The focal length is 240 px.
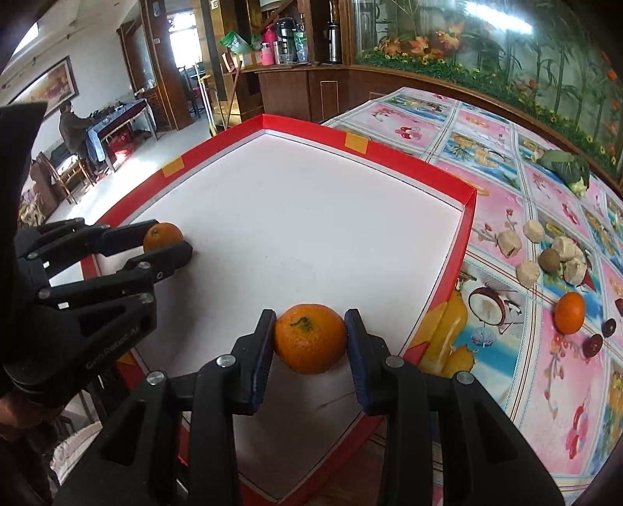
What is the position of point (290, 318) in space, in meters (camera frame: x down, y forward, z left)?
(0.027, 0.102, 0.008)

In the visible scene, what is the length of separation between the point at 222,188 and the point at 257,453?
0.685 feet

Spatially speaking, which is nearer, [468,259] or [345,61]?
[468,259]

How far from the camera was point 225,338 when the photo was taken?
0.406 feet

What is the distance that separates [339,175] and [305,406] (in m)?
0.19

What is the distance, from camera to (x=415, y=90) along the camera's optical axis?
44.9cm

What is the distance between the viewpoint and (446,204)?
0.19m

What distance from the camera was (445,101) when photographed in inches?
15.70

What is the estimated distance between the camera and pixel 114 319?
0.235ft

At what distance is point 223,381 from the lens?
66 millimetres

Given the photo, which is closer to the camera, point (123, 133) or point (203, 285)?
point (203, 285)

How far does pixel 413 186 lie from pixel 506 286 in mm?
123

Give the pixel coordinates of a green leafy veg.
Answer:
(566, 167)

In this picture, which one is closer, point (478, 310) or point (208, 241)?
point (478, 310)

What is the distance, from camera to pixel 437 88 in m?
0.84

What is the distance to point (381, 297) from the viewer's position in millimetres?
136

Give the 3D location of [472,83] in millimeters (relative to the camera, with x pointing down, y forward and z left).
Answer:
(-867, 740, -816)

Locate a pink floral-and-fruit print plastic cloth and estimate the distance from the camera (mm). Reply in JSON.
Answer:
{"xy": [506, 217], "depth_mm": 180}

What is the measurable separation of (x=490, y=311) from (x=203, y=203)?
24.4cm
